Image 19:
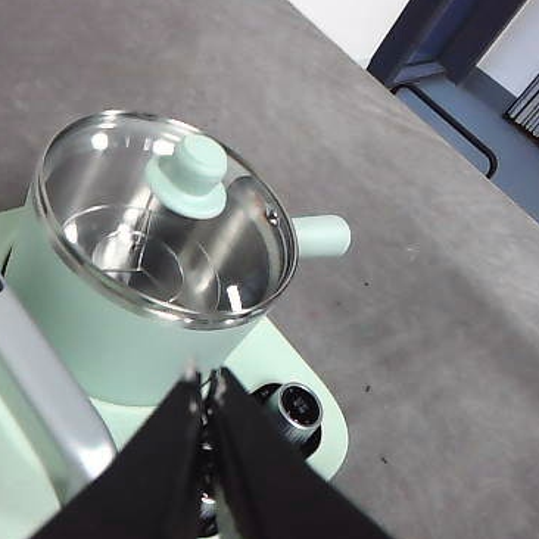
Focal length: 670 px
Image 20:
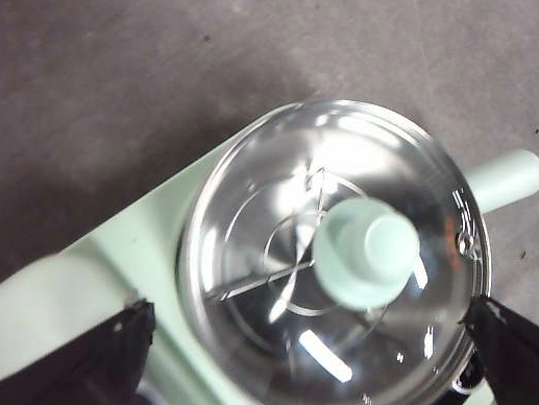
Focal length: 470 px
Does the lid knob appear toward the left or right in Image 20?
right
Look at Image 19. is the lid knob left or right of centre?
left
